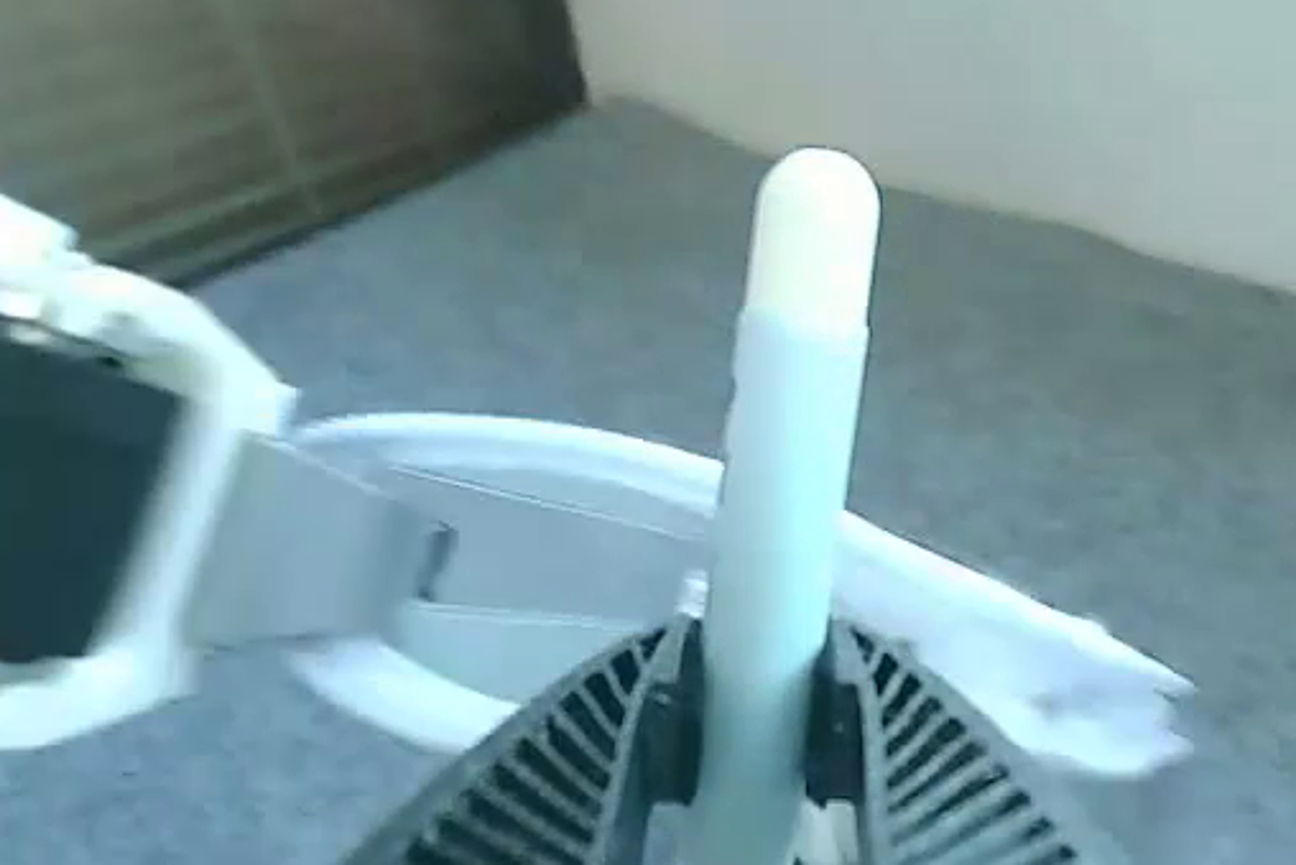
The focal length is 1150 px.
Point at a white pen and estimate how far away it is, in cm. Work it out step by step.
Pixel: (792, 404)
Edge pixels: (707, 590), (831, 605)
Span in the image = √((831 − 707)² + (605 − 590)²) = 125 px
Real span ≈ 1.3 cm
Depth = focal length × real span / span in the image = 1150 × 1.3 / 125 = 12.0 cm
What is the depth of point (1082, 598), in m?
0.360
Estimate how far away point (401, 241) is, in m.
0.622
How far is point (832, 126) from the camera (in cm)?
62.9
